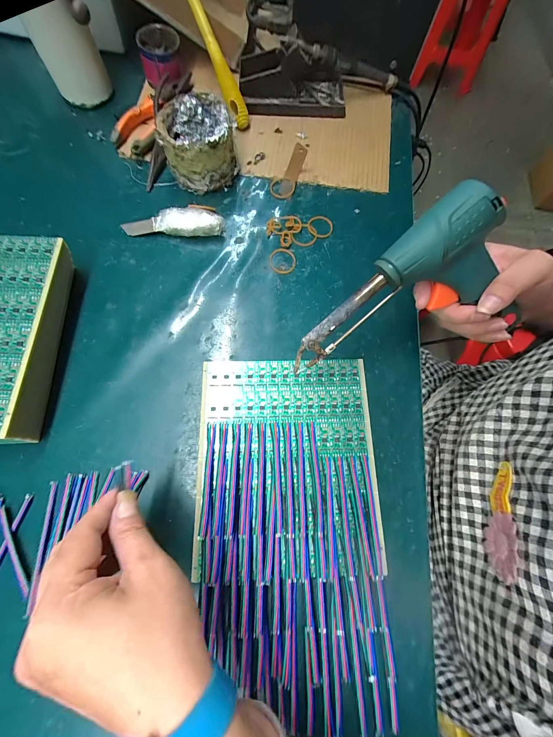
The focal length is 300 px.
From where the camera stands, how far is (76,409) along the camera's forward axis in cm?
28.9

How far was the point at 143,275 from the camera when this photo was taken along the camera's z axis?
0.336 metres

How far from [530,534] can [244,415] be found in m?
0.220

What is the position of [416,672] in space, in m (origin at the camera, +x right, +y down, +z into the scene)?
(0.110, 0.239, 0.232)

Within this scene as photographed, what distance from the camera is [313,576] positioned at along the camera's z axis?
25.1 cm

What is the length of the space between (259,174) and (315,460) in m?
0.363

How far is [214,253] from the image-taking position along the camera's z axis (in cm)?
35.3

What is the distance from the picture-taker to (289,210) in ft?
1.213

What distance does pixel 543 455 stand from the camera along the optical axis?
182mm

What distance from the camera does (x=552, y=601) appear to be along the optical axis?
15.1cm

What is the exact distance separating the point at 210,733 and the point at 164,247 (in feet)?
1.295

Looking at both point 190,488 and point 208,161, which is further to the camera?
point 208,161

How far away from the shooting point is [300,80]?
41.1 centimetres

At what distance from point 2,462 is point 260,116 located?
51.4 centimetres

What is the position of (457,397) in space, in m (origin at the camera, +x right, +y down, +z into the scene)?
(0.227, 0.037, 0.370)

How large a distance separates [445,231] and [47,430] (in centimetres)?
38.4

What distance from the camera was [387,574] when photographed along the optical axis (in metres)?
0.251

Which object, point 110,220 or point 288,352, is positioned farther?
point 110,220

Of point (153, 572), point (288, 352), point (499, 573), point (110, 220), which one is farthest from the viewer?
point (110, 220)

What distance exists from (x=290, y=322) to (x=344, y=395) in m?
0.097

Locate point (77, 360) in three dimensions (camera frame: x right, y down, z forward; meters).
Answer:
(-0.206, -0.008, 0.305)

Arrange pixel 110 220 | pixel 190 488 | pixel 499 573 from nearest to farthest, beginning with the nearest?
1. pixel 499 573
2. pixel 190 488
3. pixel 110 220
